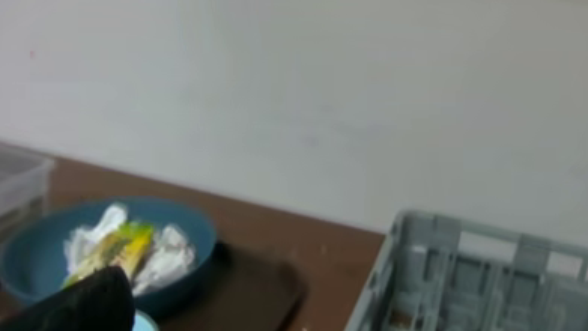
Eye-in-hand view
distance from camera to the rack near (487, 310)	0.50 m
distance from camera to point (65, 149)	0.86 m
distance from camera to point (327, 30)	0.63 m
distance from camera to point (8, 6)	0.80 m
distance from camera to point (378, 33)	0.60 m
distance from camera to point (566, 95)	0.54 m
